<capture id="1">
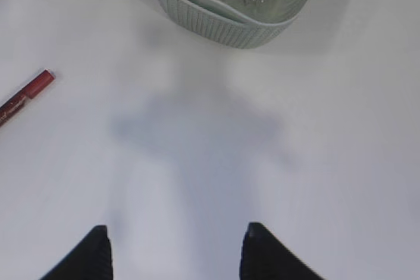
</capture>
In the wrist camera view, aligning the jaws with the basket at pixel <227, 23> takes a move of 5.2 cm right and 4.3 cm up.
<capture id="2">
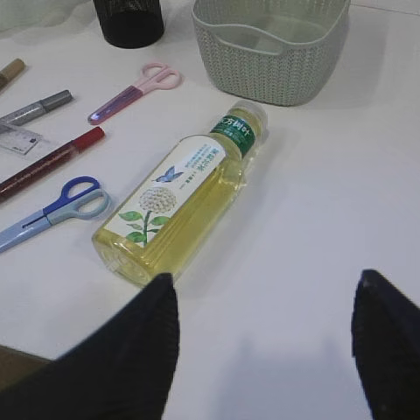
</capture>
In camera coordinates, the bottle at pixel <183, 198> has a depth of 33.8 cm.
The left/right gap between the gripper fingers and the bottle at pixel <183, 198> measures 5.9 cm left.
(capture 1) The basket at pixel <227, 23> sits 33.7 cm from the camera.
